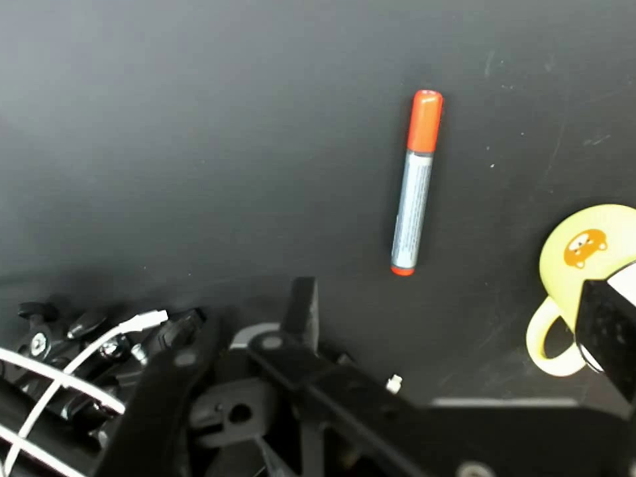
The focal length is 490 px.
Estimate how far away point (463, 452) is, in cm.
7.3
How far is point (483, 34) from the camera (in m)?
0.299
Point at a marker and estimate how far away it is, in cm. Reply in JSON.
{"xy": [415, 183], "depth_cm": 32.3}
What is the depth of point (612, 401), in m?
0.439
